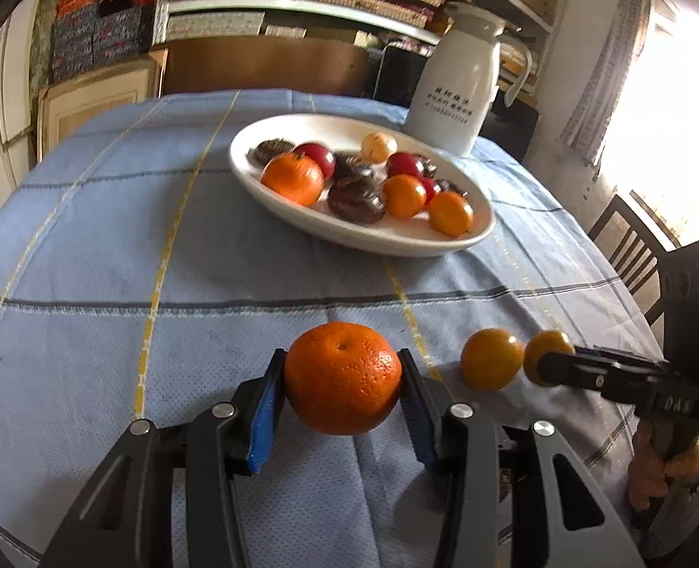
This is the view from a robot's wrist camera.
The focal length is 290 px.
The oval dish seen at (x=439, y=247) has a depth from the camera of 176 millimetres.
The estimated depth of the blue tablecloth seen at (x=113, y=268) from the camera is 145 millimetres.
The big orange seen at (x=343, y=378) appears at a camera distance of 93 millimetres.
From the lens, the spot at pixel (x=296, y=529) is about 85 millimetres away.
